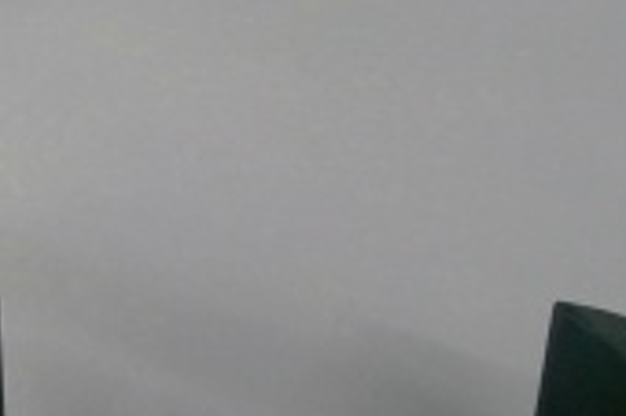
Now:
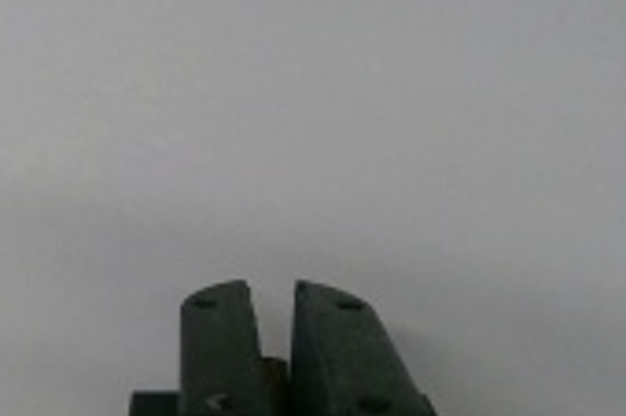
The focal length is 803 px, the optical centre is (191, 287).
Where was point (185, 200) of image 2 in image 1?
[487, 370]
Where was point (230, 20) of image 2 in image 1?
[519, 195]
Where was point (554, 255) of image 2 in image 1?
out of view
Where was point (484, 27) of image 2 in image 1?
out of view
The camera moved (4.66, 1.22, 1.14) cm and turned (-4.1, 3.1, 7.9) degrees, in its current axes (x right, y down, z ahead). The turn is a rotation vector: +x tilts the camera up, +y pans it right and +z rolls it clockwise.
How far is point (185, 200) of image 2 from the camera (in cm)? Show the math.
Match in image 1: (487, 370)
Lens distortion: small
With the camera's turn undone = (487, 370) rotated by (4.1, -3.1, -7.9) degrees = (442, 274)
Shift in x = 442 - 185 = 257 px
Pixels from centre = 442 - 191 = 251 px
Depth = (focal length * move right - pixels from centre * move ahead) / shift = (803 * 4.66 - 251 * 1.14) / 257 = (3741.98 - 286.14) / 257 = 3455.84 / 257 = 13.4 cm
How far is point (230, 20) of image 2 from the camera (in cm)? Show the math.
Match in image 1: (519, 195)
Lens distortion: small
With the camera's turn undone = (519, 195) rotated by (4.1, -3.1, -7.9) degrees = (454, 98)
Shift in x = 454 - 230 = 224 px
Pixels from centre = 454 - 191 = 263 px
Depth = (focal length * move right - pixels from centre * move ahead) / shift = (803 * 4.66 - 263 * 1.14) / 224 = (3741.98 - 299.82) / 224 = 3442.16 / 224 = 15.4 cm
